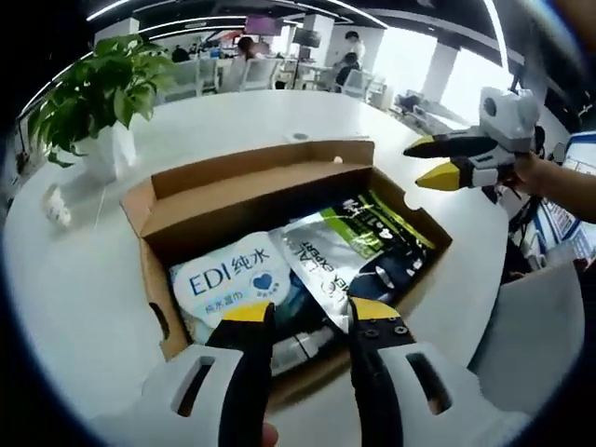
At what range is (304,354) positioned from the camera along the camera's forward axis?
14.2 cm

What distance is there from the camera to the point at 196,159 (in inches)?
13.81

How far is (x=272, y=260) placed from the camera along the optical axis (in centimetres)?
16.5

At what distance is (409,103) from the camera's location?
3.520 meters

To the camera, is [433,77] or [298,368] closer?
[298,368]

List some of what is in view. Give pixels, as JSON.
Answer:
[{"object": "glossy white round table", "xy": [84, 279]}]

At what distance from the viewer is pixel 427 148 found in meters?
0.206

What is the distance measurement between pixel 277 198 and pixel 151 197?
18.1 cm

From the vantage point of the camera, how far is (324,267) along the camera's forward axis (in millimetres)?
165

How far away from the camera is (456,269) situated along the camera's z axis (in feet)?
0.899

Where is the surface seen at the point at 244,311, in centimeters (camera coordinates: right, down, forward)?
(-3.2, 4.9, 9.0)

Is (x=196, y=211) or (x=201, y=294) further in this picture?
(x=196, y=211)

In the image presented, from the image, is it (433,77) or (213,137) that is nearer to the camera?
(213,137)

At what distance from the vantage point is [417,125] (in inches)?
132.80

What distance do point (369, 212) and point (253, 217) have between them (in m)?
0.135

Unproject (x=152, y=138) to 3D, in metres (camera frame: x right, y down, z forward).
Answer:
(-0.433, -0.218, 0.396)

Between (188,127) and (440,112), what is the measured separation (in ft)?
15.724

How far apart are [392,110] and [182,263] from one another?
5140 millimetres
